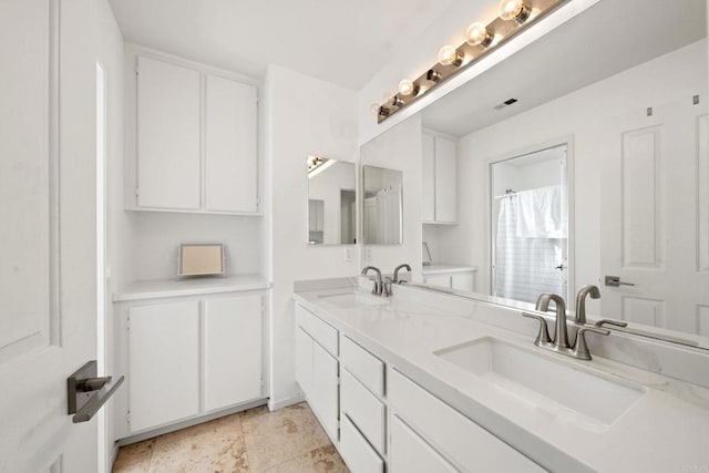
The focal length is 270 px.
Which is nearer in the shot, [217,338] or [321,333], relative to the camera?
[321,333]

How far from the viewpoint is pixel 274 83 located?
6.65 ft

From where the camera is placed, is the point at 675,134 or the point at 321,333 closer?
the point at 675,134

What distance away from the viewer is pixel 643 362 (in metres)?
0.82

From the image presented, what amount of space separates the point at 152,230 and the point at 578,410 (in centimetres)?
270

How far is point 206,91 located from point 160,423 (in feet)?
7.54

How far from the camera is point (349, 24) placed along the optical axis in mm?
1659

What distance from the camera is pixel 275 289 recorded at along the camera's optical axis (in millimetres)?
2016

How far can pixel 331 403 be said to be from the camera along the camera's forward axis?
1460 millimetres

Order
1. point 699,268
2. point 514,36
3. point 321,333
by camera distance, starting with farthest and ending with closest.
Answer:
point 321,333 → point 514,36 → point 699,268

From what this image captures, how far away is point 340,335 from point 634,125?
54.6 inches

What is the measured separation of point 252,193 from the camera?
221cm

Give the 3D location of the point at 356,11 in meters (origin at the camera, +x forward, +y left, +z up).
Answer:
(1.56, -0.01, 1.29)

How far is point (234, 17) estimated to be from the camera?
5.25 feet

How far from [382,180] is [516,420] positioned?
68.1 inches

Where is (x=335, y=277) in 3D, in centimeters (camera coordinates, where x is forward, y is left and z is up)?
(224, 16, -34)

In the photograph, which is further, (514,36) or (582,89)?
(514,36)

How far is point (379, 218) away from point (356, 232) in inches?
11.4

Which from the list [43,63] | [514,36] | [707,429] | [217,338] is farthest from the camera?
[217,338]

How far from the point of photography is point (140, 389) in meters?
1.66

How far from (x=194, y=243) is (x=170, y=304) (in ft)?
2.21

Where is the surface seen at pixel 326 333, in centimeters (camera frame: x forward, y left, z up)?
(153, 16, -55)

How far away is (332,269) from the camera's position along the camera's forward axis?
7.36 feet
